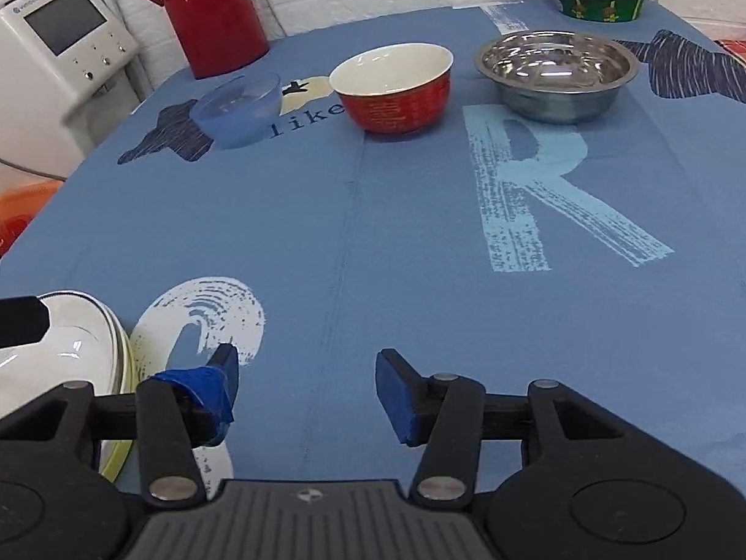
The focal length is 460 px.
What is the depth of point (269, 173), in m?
0.40
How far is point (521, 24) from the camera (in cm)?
51.0
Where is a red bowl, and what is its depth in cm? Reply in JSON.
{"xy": [400, 91], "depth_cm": 32.2}
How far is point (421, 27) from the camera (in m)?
0.59
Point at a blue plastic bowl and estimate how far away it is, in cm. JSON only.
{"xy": [237, 113], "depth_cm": 41.7}
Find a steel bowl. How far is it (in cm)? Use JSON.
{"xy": [553, 77], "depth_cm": 35.1}
